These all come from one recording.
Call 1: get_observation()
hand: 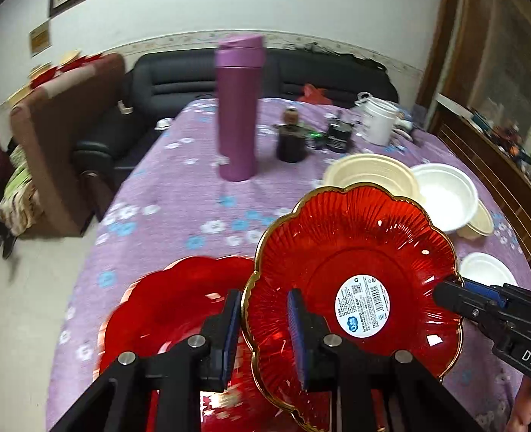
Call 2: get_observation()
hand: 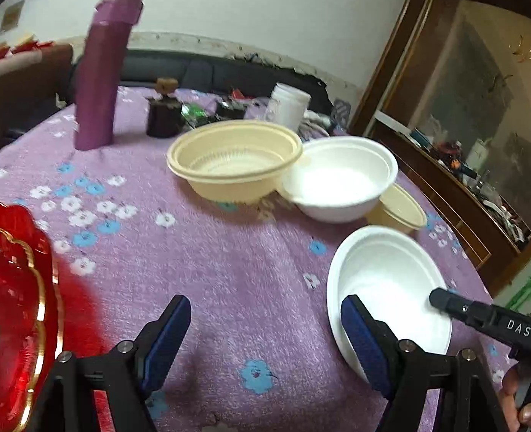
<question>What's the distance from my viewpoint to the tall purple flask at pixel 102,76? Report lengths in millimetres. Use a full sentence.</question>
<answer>Along the camera's viewing axis, the tall purple flask at pixel 102,76 is 200 mm out.</answer>
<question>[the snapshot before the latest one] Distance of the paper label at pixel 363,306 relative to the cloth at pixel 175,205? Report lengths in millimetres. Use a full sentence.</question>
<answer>A string stretched from the cloth at pixel 175,205 to the paper label at pixel 363,306 would measure 269 mm.</answer>
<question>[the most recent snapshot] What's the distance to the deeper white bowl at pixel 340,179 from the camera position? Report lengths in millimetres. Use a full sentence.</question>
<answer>Measured from the camera, the deeper white bowl at pixel 340,179 is 300 mm away.</answer>
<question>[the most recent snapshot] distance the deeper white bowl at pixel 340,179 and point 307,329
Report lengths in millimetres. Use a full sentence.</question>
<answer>The distance from the deeper white bowl at pixel 340,179 to point 307,329 is 206 mm.</answer>
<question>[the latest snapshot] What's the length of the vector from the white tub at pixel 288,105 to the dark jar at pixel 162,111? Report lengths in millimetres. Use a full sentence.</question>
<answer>From the white tub at pixel 288,105 to the dark jar at pixel 162,111 it is 266 mm.</answer>
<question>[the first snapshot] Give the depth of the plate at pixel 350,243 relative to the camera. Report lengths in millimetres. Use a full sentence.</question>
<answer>In camera coordinates, the plate at pixel 350,243 has a depth of 155 mm.</answer>
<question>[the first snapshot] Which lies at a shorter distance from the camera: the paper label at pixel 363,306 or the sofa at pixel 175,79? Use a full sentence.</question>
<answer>Of the sofa at pixel 175,79 and the paper label at pixel 363,306, the one nearer the lens is the paper label.</answer>
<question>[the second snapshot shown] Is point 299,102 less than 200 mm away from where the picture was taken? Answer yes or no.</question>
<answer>no</answer>
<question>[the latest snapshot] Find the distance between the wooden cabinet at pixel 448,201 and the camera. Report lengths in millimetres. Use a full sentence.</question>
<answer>Measured from the camera, the wooden cabinet at pixel 448,201 is 834 mm away.</answer>
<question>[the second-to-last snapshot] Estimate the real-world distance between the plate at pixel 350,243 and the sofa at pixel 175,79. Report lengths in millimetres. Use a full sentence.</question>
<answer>The distance of the plate at pixel 350,243 from the sofa at pixel 175,79 is about 1531 mm.</answer>
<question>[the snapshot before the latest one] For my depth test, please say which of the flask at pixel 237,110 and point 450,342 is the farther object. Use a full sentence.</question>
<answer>Seen from the camera, of the flask at pixel 237,110 and point 450,342 the further one is the flask at pixel 237,110.</answer>
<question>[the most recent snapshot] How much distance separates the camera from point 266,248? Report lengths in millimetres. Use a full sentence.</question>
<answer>The range from the camera to point 266,248 is 216 mm.</answer>
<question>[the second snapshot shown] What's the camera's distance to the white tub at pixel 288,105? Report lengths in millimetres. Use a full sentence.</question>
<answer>The scene depth at the white tub at pixel 288,105 is 461 mm.</answer>
